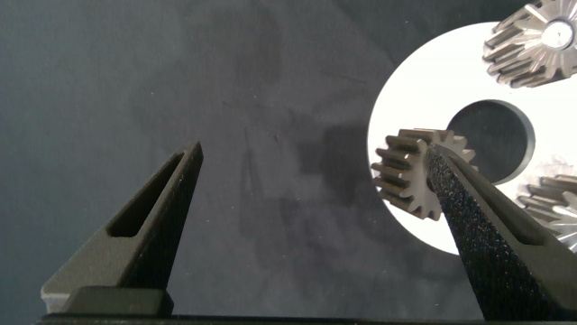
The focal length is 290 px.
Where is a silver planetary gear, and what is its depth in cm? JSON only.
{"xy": [401, 180], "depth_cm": 12.6}
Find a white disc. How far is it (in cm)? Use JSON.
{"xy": [439, 81], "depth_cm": 17.1}
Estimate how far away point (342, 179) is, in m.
0.190
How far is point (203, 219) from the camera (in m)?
0.204
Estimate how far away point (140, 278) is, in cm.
7.2
